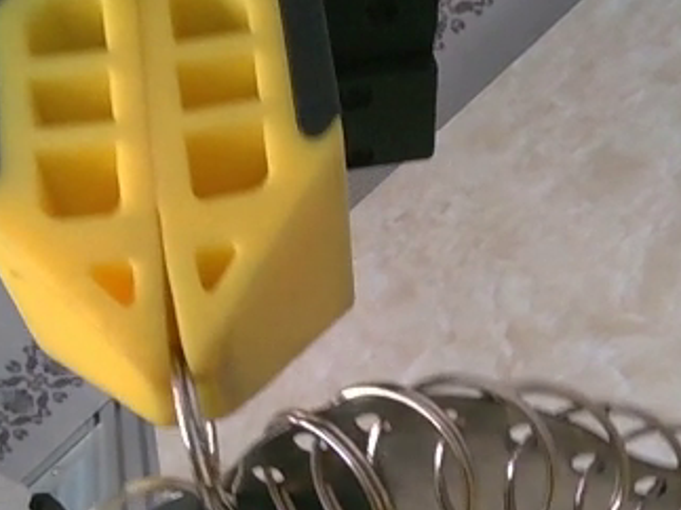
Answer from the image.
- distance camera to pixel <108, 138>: 11 cm
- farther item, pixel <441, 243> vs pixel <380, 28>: pixel <441, 243>
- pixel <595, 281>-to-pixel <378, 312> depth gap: 13 cm
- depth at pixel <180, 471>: 68 cm
